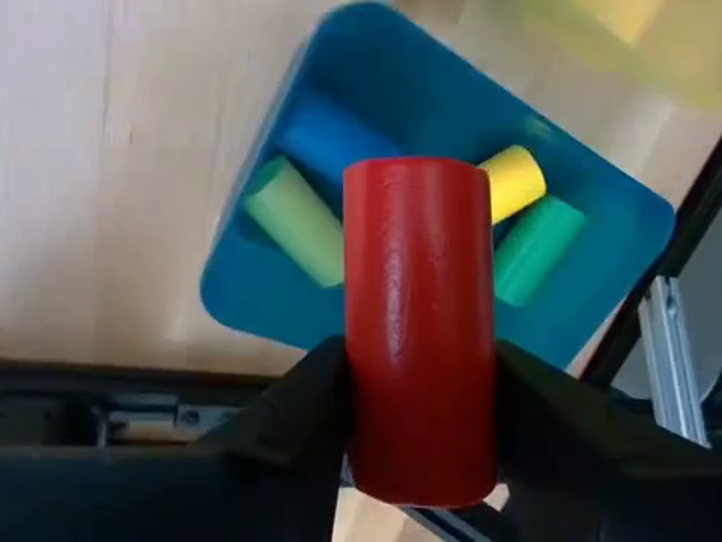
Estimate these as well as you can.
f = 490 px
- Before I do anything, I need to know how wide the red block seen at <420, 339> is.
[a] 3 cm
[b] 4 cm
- [a] 3 cm
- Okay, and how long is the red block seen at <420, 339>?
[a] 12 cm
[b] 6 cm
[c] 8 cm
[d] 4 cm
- [b] 6 cm
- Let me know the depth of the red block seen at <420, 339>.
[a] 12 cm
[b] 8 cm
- [b] 8 cm
